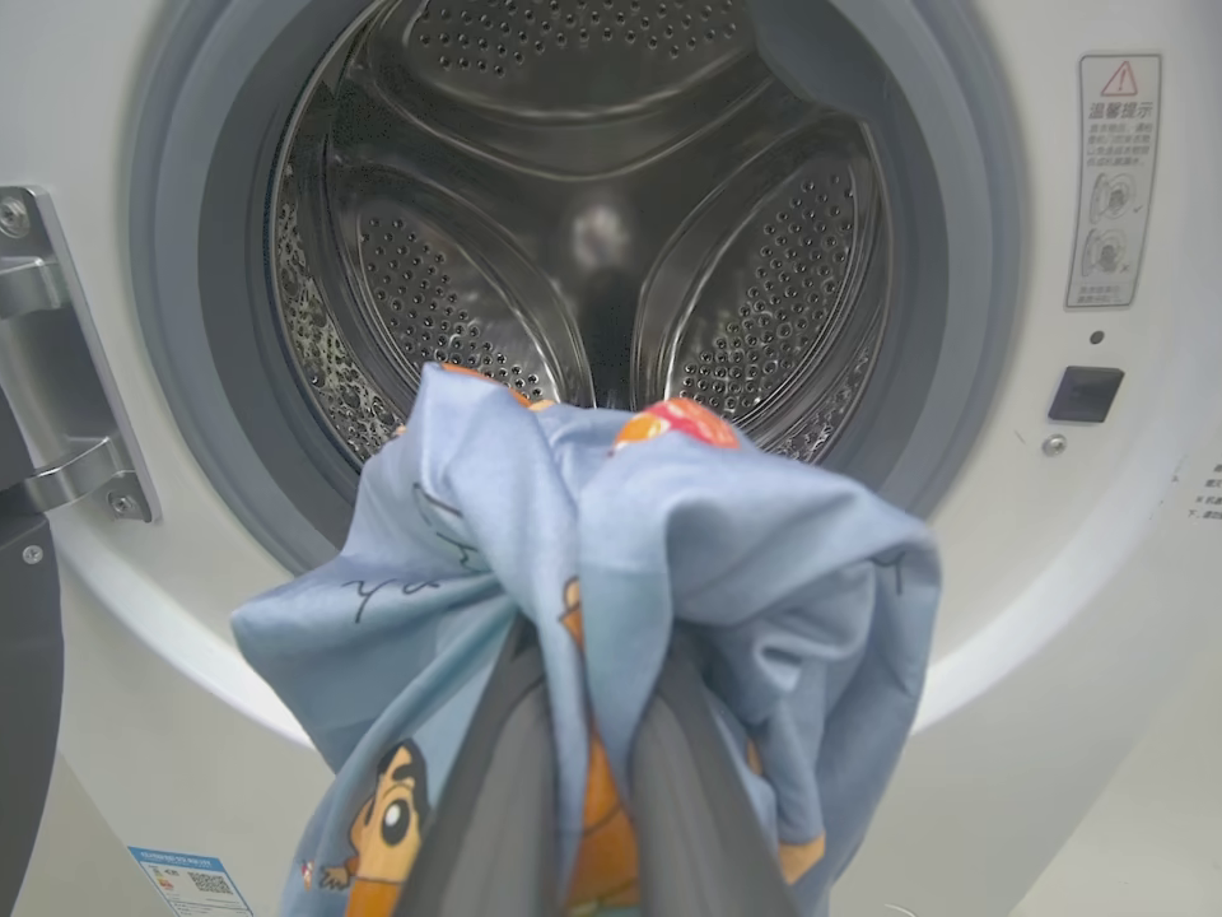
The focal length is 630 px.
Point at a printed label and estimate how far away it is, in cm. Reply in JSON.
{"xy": [1119, 80], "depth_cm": 18.0}
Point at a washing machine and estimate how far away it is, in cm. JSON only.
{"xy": [978, 233], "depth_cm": 20.4}
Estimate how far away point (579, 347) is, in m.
0.60
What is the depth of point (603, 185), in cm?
51.8
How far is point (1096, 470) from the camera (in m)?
0.25
